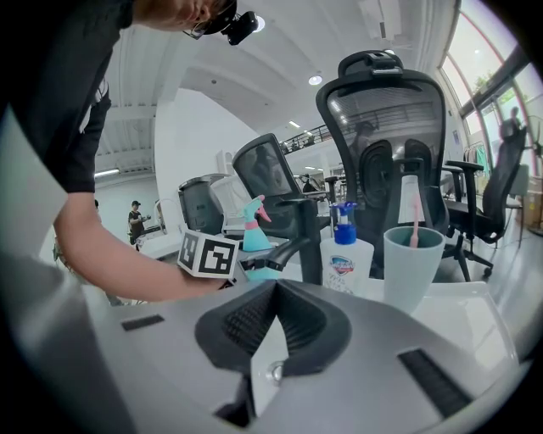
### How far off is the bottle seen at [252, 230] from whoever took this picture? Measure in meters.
~0.289 m

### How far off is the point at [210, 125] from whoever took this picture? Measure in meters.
~2.326 m

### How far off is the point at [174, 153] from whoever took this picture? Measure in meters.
~1.401 m

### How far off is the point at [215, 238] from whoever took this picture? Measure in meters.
~0.185 m

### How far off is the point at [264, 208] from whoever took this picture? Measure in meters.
~0.941 m

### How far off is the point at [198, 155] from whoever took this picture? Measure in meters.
~2.081 m

